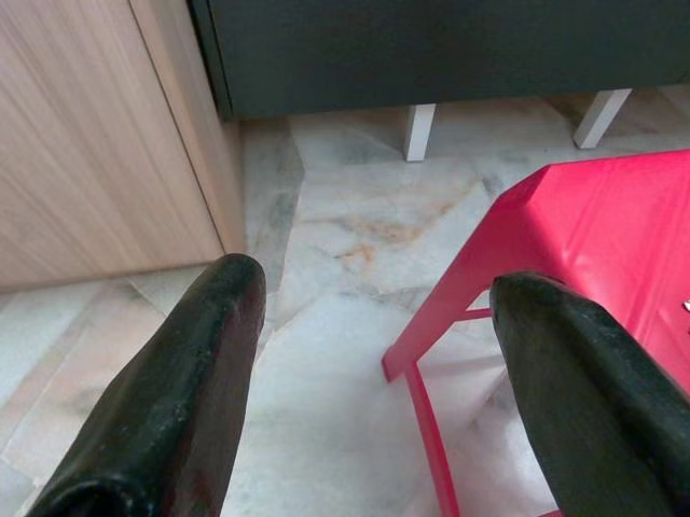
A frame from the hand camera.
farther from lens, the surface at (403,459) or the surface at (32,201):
surface at (403,459)
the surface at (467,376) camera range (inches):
26.5
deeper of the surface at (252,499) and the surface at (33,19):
surface at (252,499)
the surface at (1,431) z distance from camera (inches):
24.1
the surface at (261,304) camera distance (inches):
3.9
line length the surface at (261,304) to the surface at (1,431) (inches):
28.8
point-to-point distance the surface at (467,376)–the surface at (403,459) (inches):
6.3
